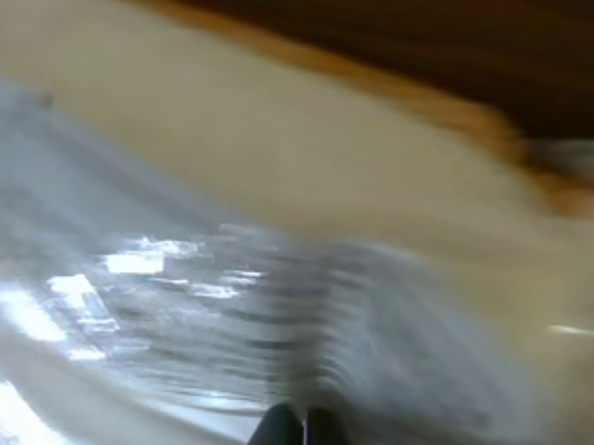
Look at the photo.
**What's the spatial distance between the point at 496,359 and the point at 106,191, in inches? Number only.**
2.5

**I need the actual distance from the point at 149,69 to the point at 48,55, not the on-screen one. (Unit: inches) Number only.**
0.8

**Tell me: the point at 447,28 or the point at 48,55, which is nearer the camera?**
point at 447,28

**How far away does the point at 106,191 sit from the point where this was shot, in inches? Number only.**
4.0

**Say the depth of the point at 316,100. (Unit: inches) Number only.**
3.4

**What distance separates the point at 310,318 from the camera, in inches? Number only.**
3.4

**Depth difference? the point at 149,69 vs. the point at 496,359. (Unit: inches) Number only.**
0.9

